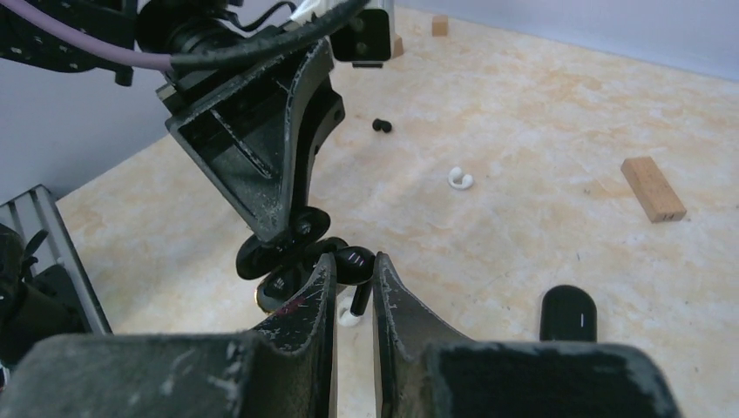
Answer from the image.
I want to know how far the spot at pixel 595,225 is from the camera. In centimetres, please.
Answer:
36.1
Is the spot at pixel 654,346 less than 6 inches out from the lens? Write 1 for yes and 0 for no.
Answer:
0
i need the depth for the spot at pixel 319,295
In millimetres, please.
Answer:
100
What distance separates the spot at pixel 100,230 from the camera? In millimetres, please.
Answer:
485
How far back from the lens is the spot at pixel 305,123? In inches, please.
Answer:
9.5
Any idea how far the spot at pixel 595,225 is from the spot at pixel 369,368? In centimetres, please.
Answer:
25.2
